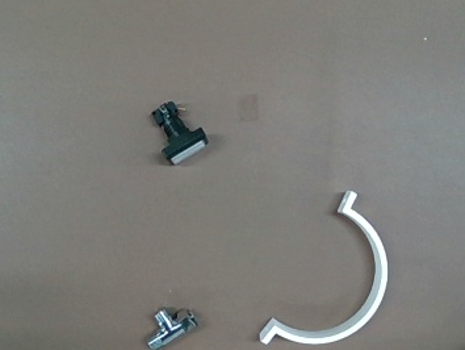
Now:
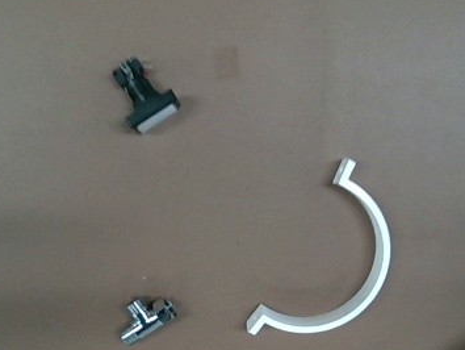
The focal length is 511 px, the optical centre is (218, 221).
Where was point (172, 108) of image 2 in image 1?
[201, 144]
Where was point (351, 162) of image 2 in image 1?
[353, 194]
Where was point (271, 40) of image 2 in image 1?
[286, 90]
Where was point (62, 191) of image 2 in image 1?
[103, 212]
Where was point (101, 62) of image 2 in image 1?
[142, 104]
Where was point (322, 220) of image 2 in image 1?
[328, 244]
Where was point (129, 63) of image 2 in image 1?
[166, 106]
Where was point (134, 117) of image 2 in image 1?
[169, 150]
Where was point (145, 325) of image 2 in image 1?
[169, 332]
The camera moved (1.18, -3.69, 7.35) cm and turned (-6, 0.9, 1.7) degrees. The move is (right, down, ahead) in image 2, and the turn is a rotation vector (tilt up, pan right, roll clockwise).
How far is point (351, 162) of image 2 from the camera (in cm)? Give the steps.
Match in image 1: (353, 194)
Lens distortion: small
With the camera's turn undone = (353, 194) rotated by (6, -0.9, -1.7) degrees = (344, 136)
Disparity in y = 136 - 162 = -26 px
Pixels from centre = 136 - 221 = -85 px
Depth = (focal length · move down - pixels from centre · move ahead) / disparity = (511 · (-3.69) - (-85) · 7.35) / (-26) = (-1885.59 - (-624.75)) / (-26) = -1260.84 / (-26) = 48.5 cm
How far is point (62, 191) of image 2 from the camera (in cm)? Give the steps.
Match in image 1: (103, 212)
Lens distortion: small
With the camera's turn undone = (103, 212) rotated by (6, -0.9, -1.7) degrees = (93, 162)
Disparity in x = 93 - 62 = 31 px
Pixels from centre = 93 - 218 = -125 px
Depth = (focal length · move right - pixels from centre · move ahead) / disparity = (511 · 1.18 - (-125) · 7.35) / 31 = (602.98 - (-918.75)) / 31 = 1521.73 / 31 = 49.1 cm
